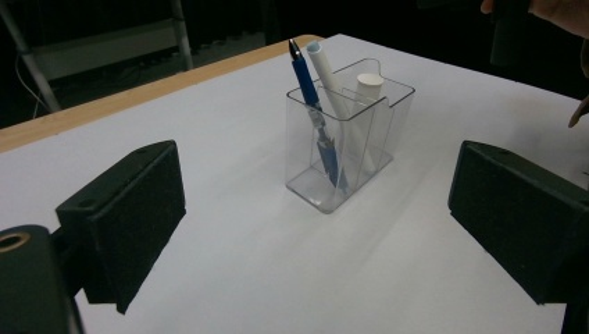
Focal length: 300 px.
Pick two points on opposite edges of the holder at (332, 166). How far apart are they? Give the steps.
Actual size ≈ 14.8 cm
Edges: (284, 174), (393, 80)
Size in the image = √((393 - 284)² + (174 - 80)²) = 144 px
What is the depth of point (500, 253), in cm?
8.3
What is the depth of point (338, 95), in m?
0.27
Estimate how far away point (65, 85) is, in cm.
183.8
